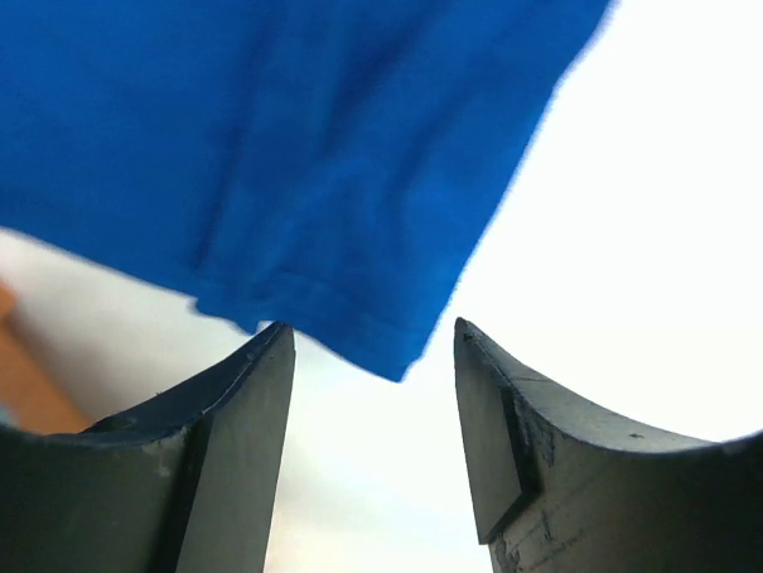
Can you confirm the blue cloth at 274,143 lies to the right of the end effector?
No
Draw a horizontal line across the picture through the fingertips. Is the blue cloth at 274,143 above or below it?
Above
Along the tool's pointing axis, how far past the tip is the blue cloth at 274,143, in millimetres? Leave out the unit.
82
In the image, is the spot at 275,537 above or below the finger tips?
Below
